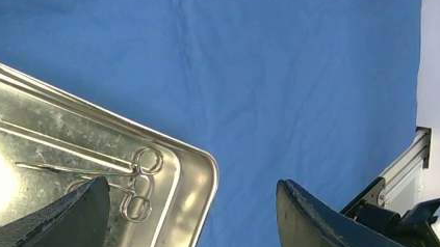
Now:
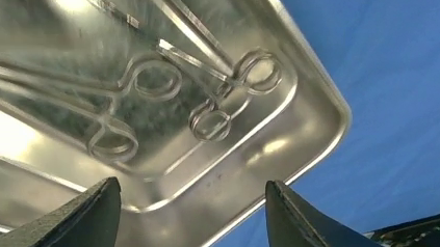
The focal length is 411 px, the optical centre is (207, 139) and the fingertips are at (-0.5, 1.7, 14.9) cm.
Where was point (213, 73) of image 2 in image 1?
[118, 175]
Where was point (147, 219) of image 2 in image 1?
out of view
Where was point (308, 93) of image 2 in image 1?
[186, 158]
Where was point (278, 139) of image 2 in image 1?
[187, 197]
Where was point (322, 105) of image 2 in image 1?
[196, 160]
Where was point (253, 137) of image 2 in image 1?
[171, 204]
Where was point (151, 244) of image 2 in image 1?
out of view
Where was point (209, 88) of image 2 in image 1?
[122, 186]
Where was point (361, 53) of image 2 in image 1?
[205, 120]
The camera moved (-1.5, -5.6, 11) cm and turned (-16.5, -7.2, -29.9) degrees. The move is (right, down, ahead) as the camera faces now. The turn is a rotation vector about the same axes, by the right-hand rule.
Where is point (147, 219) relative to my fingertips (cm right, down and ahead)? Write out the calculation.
In image 1: out of view, so can't triangulate
Estimated depth ≈ 27.4 cm
Right of the camera = (x - centre x) · depth / focal length = (147 - 207) · 27.4 / 411 = -4.0 cm
Down from the camera = (y - centre y) · depth / focal length = (219 - 139) · 27.4 / 411 = 5.3 cm
From the fingertips = (right, down, depth) - fingertips = (-4.0, 5.3, 27.4) - (-0.5, 1.7, 14.9) = (-3.5, 3.6, 12.5) cm
Between the fingers? no
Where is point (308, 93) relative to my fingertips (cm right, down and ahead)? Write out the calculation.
In image 1: (186, 158)
Lens distortion: small
Without the rotation = (186, 158) rotated by (16.5, 7.2, 29.9) degrees = (260, 43)
Shift in y = 43 - 93 = -50 px
Pixels from centre = 43 - 139 = -96 px
Depth = (focal length · move down - pixels from centre · move ahead) / shift = (411 · (-5.6) - (-96) · 11) / (-50) = (-2301.6 - (-1056)) / (-50) = -1245.6 / (-50) = 24.9 cm
Right of the camera = (x - centre x) · depth / focal length = (308 - 207) · 24.9 / 411 = 6.1 cm
Down from the camera = (y - centre y) · depth / focal length = (93 - 139) · 24.9 / 411 = -2.8 cm
From the fingertips = (right, down, depth) - fingertips = (6.1, -2.8, 24.9) - (-0.5, 1.7, 14.9) = (6.6, -4.5, 10.0) cm
Between the fingers? no
